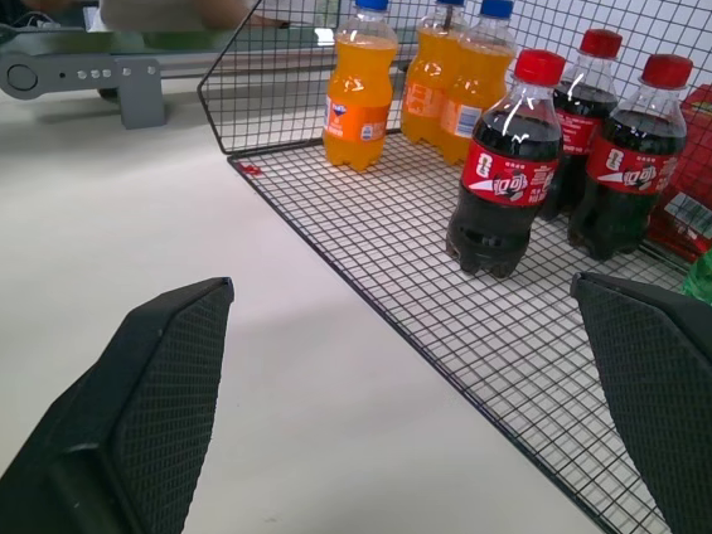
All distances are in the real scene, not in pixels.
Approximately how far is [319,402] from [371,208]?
0.720ft

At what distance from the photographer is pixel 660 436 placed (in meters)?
0.074

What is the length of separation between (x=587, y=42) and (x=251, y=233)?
308mm

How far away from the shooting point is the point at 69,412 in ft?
0.198

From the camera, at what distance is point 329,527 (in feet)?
0.704

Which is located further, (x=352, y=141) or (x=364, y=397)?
(x=352, y=141)

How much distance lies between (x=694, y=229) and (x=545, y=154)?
200 mm

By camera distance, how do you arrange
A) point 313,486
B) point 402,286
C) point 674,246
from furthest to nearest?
1. point 674,246
2. point 402,286
3. point 313,486

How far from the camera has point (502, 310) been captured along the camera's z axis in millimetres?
353

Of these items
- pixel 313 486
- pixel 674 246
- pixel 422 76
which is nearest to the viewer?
pixel 313 486

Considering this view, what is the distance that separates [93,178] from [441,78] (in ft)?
1.143

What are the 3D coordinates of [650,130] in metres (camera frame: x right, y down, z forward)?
(0.213, -0.099, 0.355)

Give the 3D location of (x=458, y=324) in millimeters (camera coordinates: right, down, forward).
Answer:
(69, 39, 336)

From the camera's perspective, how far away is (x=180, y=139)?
50.8cm

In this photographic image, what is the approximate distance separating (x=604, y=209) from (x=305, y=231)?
0.239m

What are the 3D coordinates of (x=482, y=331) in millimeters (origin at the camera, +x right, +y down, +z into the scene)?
(85, 44, 334)

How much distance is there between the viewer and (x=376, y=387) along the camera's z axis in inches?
11.08

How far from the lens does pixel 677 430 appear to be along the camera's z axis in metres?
0.071

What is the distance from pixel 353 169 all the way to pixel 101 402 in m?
0.455

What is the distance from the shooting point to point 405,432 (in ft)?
0.851

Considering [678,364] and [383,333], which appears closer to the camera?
[678,364]

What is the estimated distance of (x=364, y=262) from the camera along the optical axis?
377 millimetres

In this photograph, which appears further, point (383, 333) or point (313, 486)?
point (383, 333)
